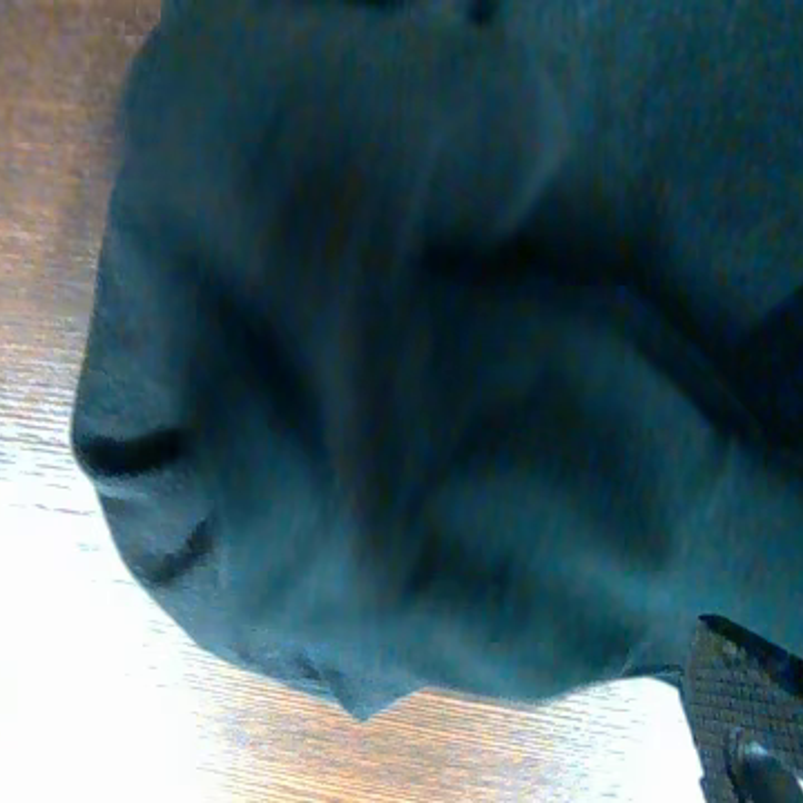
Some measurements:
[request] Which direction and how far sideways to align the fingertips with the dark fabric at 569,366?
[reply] Roughly 5.0 centimeters right for the dark fabric at 569,366.
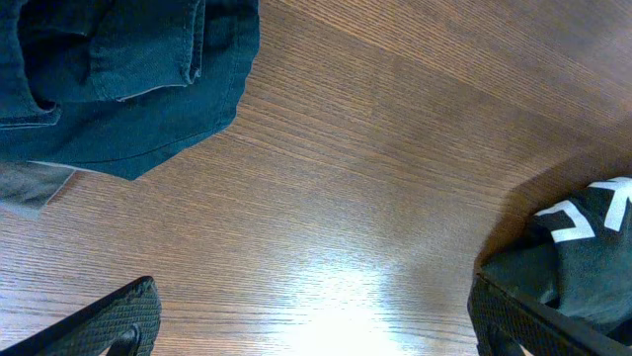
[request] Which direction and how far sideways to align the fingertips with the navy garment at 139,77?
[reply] Roughly 6.8 centimeters left for the navy garment at 139,77.
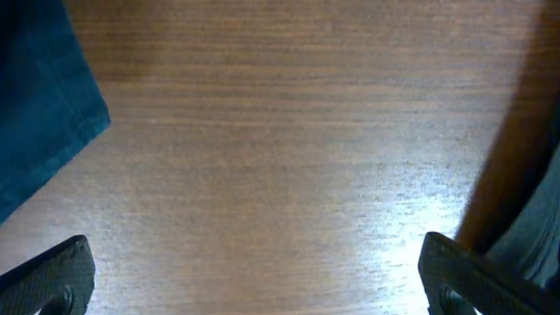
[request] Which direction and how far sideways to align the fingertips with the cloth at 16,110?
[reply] Roughly 8.7 centimeters left for the cloth at 16,110.
